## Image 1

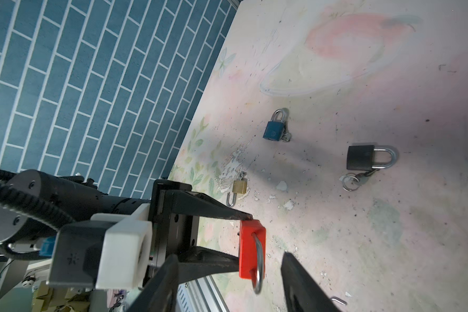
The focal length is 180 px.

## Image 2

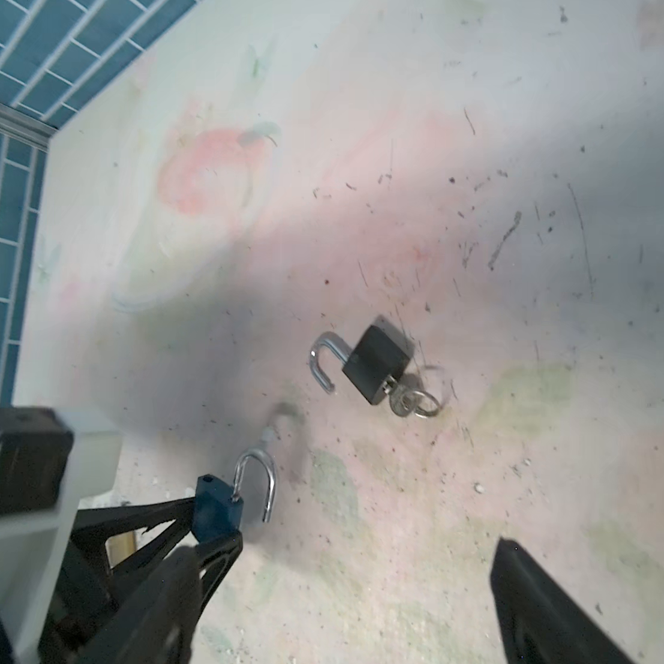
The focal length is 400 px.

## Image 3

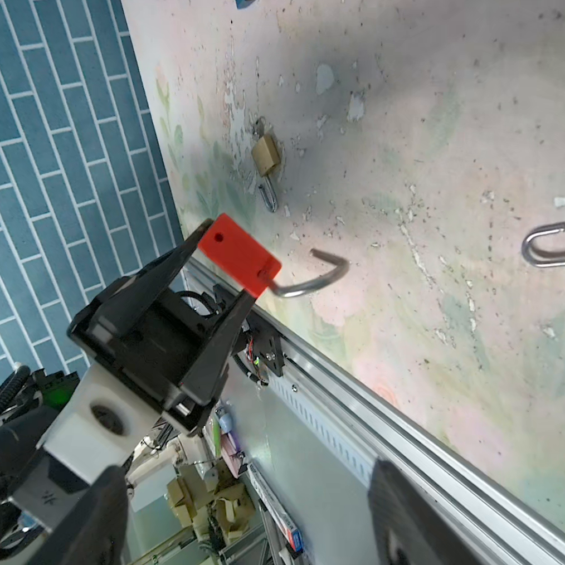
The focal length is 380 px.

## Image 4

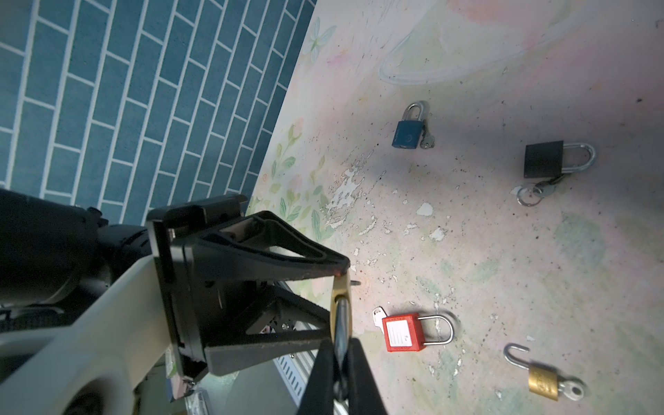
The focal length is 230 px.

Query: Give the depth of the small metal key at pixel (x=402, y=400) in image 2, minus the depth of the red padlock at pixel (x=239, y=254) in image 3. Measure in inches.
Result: 1.3 in.
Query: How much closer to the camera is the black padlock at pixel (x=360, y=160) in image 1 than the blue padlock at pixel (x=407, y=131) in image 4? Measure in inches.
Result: 3.8 in.
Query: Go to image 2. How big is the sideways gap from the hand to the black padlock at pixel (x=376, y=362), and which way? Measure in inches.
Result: Right 0.9 in.
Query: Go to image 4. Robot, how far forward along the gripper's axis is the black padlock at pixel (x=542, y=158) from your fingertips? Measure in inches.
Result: 6.5 in.
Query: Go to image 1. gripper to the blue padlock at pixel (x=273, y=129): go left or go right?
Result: Right.
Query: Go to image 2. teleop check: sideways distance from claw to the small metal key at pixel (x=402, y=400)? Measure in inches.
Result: Right 1.4 in.
